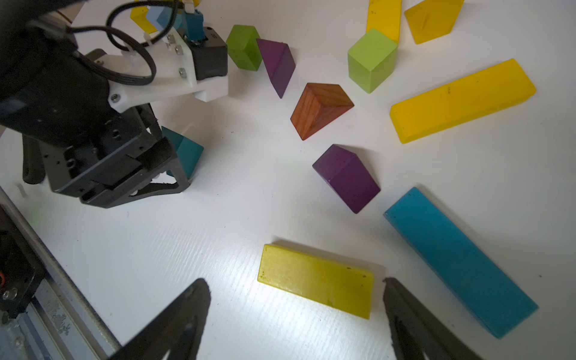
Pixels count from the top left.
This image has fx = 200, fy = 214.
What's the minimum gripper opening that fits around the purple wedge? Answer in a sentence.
A grasp on the purple wedge requires a jaw opening of about 1.2 in.

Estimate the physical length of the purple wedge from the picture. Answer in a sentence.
The longest visible dimension of the purple wedge is 2.2 in.

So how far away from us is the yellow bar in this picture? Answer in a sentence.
In this image, the depth of the yellow bar is roughly 6.1 in.

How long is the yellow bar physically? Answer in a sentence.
In the real world, the longest dimension of the yellow bar is about 3.5 in.

